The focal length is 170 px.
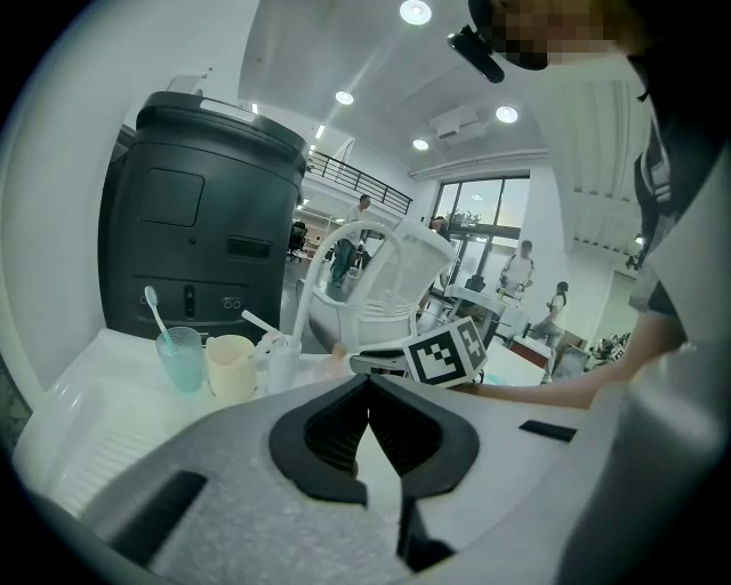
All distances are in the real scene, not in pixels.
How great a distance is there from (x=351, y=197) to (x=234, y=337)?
5.67 meters

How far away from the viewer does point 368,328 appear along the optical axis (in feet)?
2.06

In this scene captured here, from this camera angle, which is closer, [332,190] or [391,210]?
[332,190]

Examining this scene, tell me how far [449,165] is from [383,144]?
2.19m

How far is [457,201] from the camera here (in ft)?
16.03

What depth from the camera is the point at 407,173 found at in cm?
550.0

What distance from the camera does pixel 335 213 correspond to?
17.257ft

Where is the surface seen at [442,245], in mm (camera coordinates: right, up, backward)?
(277, 163, -577)

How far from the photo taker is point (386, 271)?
1.832 ft

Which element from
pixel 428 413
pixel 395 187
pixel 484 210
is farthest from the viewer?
pixel 395 187

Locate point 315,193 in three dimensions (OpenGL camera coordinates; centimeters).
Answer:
(-147.0, 289.4, -465.2)

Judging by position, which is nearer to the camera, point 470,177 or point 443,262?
point 443,262

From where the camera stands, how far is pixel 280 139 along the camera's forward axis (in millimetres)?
314

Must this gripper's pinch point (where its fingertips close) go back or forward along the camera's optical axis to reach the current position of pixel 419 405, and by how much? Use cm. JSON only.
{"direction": "back", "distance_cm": 4.2}

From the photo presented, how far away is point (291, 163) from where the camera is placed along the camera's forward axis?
1.311ft

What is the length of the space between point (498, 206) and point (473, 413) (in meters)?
5.77

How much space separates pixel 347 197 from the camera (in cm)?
500.6

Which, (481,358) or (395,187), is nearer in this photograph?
(481,358)

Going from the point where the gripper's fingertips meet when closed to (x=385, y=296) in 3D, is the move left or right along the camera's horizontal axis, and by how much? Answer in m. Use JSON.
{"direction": "right", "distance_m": 0.069}

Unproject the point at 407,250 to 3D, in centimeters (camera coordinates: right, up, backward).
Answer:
(13.3, 12.6, -53.1)

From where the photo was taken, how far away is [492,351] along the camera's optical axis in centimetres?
85.6

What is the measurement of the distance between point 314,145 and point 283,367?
20.357 ft

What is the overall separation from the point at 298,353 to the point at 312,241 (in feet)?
17.93

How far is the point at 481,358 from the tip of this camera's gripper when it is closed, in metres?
0.15

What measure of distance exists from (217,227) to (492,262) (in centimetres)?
535.8

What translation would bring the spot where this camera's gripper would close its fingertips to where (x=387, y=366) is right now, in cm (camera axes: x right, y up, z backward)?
(2.3, -5.0, -11.4)

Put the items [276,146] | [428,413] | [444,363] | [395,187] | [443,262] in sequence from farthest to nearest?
[395,187] > [443,262] > [276,146] > [444,363] > [428,413]
